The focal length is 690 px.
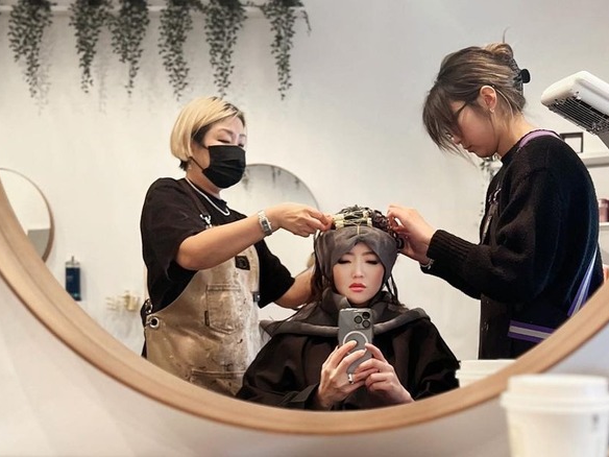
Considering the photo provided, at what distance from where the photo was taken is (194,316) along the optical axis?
2.38 feet

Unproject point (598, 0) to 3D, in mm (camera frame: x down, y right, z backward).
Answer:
(-230, 296, -687)

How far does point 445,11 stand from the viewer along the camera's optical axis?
721 mm

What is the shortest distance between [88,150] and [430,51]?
1.37 ft

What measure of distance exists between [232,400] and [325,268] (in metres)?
0.16

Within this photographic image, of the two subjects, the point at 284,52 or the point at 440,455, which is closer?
the point at 440,455

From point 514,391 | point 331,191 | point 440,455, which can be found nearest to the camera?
point 514,391

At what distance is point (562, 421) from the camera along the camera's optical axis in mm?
444

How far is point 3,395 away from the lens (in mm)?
704

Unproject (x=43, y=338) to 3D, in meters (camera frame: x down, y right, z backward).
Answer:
(0.11, -0.26, -0.70)

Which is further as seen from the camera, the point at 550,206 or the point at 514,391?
the point at 550,206

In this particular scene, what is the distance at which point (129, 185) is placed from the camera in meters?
0.81

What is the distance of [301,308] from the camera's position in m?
0.72

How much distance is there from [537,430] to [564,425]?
18 millimetres

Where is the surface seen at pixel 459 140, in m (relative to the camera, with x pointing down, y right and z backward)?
(-0.09, 0.16, -0.71)

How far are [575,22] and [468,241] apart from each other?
0.24 meters

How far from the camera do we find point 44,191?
818 millimetres

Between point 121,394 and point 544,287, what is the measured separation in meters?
0.42

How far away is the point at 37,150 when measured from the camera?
2.73 ft

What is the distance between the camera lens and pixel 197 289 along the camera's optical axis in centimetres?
72

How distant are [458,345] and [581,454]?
0.77 feet

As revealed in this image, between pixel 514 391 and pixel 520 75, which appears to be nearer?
pixel 514 391

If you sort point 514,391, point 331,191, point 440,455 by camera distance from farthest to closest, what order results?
point 331,191, point 440,455, point 514,391
